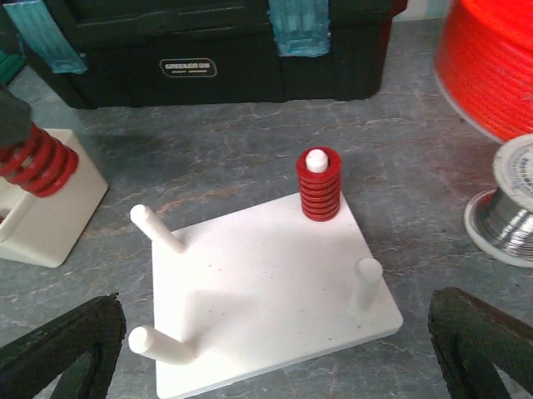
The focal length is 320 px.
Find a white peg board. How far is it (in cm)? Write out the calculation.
Location: (256, 293)
Edge pixels: (155, 322), (371, 255)
Apparent size = sqrt((371 - 155)^2 + (322 - 255)^2) = 226 px
True size: about 15.4 cm
Distance from the camera = focal length * true size / apparent size = 320 * 15.4 / 226 = 21.8 cm
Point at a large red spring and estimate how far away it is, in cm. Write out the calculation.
Location: (319, 187)
Edge pixels: (299, 184), (340, 184)
Apparent size = 340 - 299 = 41 px
True size: about 2.7 cm
Distance from the camera = focal length * true size / apparent size = 320 * 2.7 / 41 = 21.1 cm
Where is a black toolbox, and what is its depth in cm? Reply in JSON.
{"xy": [134, 43], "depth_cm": 29.4}
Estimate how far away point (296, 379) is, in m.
0.20
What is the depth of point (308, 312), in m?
0.20
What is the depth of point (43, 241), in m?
0.26
